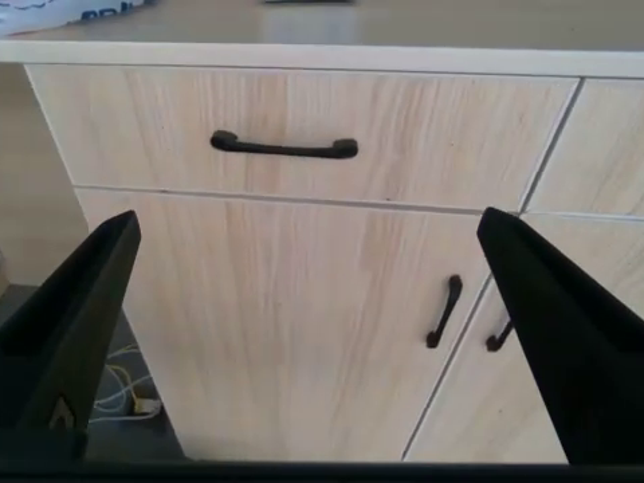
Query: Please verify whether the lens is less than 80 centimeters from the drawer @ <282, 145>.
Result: yes
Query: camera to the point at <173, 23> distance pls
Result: about 36.4 centimeters
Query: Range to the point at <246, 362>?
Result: about 67.6 centimeters
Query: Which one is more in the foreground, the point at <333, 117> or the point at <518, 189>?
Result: the point at <333, 117>
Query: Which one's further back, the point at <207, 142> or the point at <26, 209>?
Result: the point at <26, 209>
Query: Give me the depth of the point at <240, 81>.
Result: about 35.1 centimeters
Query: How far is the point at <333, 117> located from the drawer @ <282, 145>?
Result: about 5.3 centimeters
